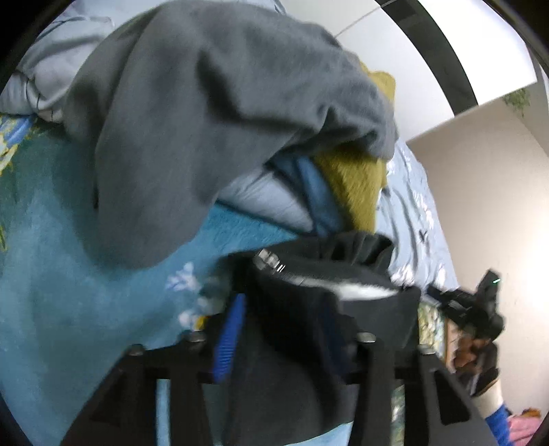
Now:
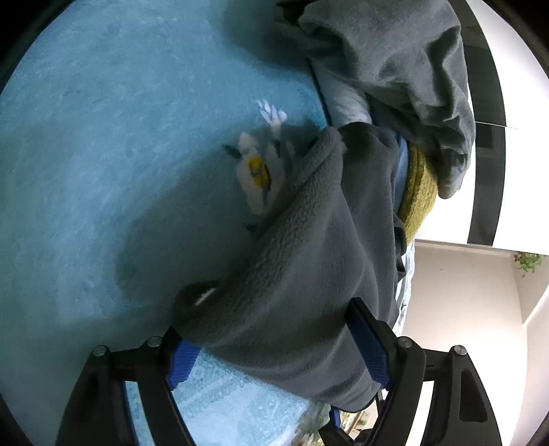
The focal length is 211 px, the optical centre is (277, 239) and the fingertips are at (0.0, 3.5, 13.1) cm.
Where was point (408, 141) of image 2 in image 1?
[311, 157]
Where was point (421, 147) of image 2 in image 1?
[324, 150]
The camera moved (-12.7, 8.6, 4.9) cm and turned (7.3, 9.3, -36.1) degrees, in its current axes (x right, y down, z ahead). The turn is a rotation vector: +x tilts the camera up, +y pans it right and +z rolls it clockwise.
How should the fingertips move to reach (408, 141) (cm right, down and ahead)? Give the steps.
Same point in image 1: (311, 157)
Lens distortion: too large to triangulate
Estimated depth ≈ 20.3 cm
Right of the camera ≈ 16.3 cm
Down from the camera ≈ -12.0 cm
From the fingertips = (right, down, depth) - fingertips = (16.3, -12.0, 20.3) - (0.0, 3.5, 13.1) = (16.3, -15.5, 7.2) cm
Would closing now pinch that exact spot? no
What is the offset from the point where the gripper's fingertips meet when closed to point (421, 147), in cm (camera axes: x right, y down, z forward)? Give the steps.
Same point in image 1: (324, 150)
Lens distortion: too large to triangulate
Estimated depth ≈ 19.8 cm
Right of the camera ≈ 17.9 cm
Down from the camera ≈ -11.4 cm
From the fingertips = (right, down, depth) - fingertips = (17.9, -11.4, 19.8) - (0.0, 3.5, 13.1) = (17.9, -14.9, 6.7) cm
Would closing now pinch that exact spot? no
